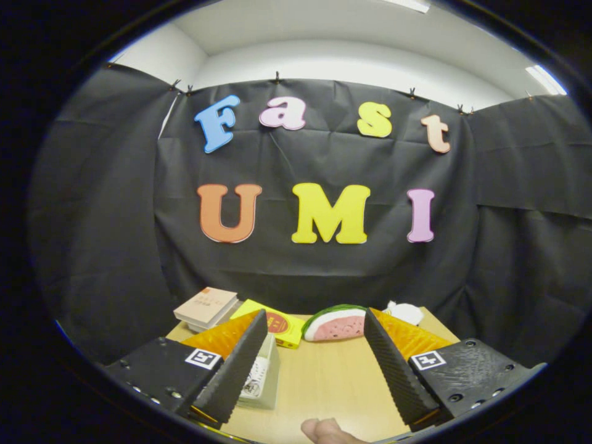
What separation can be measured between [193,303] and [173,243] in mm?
381

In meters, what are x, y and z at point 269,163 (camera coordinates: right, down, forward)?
(-0.128, -0.305, 0.864)

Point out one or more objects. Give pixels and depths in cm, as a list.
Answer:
- watermelon slice (335, 324): 59.6 cm

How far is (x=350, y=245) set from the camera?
856 millimetres

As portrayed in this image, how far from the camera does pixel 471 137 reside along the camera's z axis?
28.64 inches

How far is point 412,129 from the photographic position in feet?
2.627

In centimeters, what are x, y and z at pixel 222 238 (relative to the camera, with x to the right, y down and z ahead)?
(-33.9, 8.3, 87.1)

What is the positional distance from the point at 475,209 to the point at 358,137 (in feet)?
2.572

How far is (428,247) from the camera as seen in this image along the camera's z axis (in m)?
0.822

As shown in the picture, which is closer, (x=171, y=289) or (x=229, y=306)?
(x=229, y=306)

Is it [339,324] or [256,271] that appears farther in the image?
[256,271]

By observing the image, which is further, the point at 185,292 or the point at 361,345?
the point at 185,292

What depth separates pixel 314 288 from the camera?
862 millimetres

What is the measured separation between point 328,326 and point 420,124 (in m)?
1.196

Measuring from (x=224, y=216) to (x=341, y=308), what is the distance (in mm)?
667

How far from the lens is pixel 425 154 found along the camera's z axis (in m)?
0.800

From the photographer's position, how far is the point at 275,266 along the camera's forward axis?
0.868m

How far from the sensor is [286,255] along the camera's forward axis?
2.841ft
